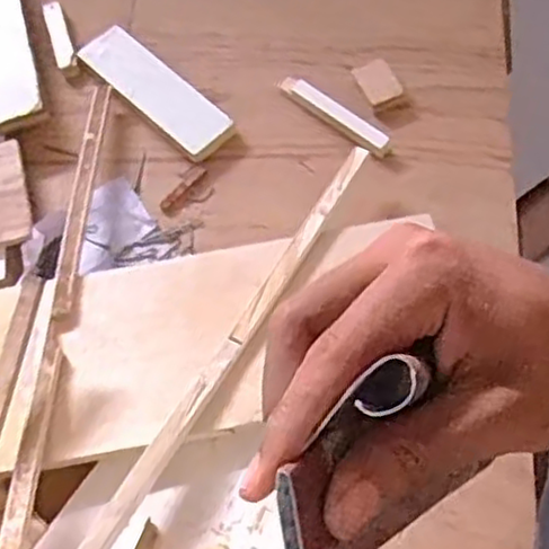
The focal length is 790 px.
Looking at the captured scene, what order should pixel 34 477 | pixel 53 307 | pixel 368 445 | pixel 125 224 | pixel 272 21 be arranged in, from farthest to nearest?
pixel 272 21
pixel 125 224
pixel 53 307
pixel 34 477
pixel 368 445

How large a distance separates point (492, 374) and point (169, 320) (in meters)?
0.50

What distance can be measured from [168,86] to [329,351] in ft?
2.19

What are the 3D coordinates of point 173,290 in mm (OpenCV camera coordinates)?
(-92, 14, 732)

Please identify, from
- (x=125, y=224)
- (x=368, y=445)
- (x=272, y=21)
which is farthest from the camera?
(x=272, y=21)

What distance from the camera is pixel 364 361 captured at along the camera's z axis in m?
0.24

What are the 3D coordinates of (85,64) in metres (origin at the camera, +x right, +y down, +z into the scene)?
(-0.207, -0.231, 0.889)

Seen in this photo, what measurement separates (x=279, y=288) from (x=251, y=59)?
0.974 feet

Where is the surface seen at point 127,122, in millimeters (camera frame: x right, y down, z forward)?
(-156, -163, 860)

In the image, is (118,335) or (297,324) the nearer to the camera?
(297,324)

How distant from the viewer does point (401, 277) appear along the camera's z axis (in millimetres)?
248

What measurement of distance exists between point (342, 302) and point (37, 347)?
51.6 centimetres

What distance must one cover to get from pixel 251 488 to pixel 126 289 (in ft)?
1.70

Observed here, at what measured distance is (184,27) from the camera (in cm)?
89.8

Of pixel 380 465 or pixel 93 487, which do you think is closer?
pixel 380 465

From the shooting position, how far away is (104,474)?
66.8 centimetres

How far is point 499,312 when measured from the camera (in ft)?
0.80

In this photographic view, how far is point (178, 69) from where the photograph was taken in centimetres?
87.0

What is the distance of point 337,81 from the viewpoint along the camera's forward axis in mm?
825

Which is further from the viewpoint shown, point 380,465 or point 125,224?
point 125,224

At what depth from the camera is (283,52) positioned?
880 mm

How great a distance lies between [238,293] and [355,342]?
0.48 metres

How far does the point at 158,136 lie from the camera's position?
842 mm
